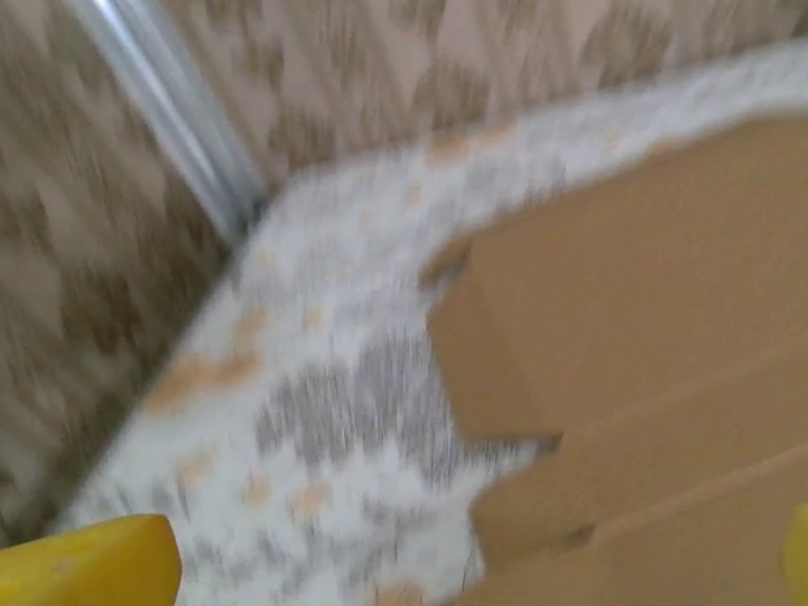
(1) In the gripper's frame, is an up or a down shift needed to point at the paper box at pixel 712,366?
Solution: down
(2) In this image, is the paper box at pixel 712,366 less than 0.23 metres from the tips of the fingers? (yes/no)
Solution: yes
